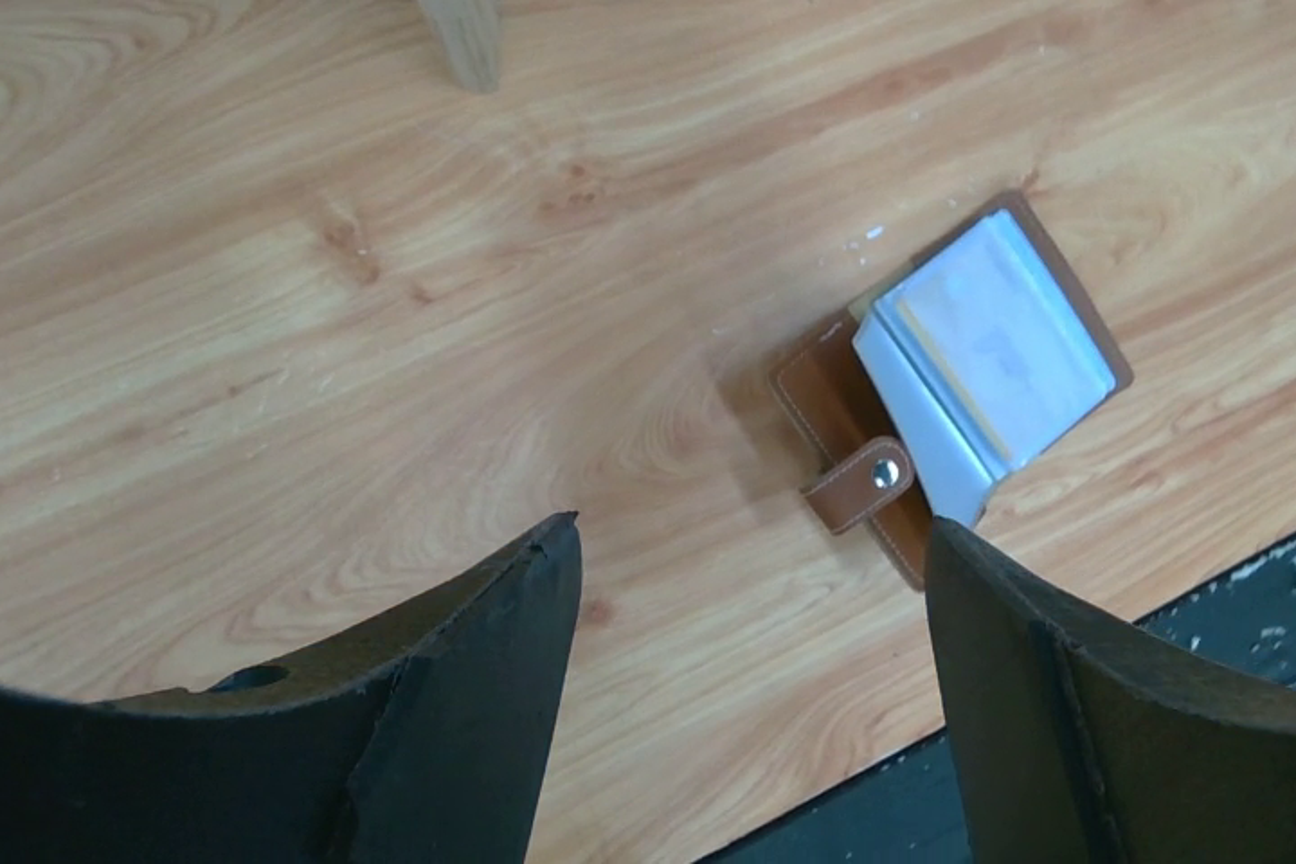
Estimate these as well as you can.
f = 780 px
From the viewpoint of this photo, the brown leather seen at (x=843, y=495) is 11 inches away.
